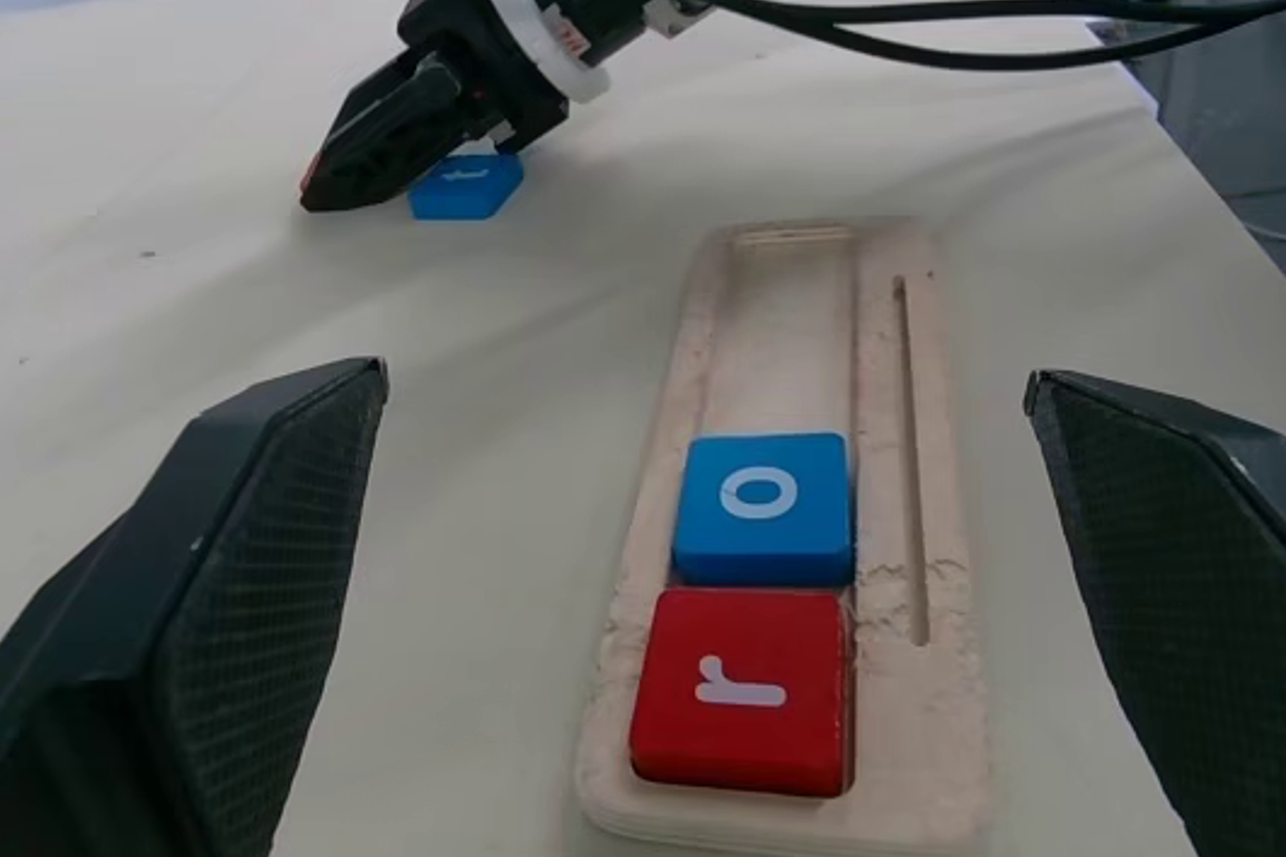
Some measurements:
Tell me how wide the blue block is. Give it in inches.
Answer:
I'd estimate 1.3 in.
Which of these two is further from the camera: the wooden tray, the blue block?
Answer:
That would be the blue block.
Now find how far the blue block is from the wooden tray. Give it in inches.
Answer:
roughly 8.0 in
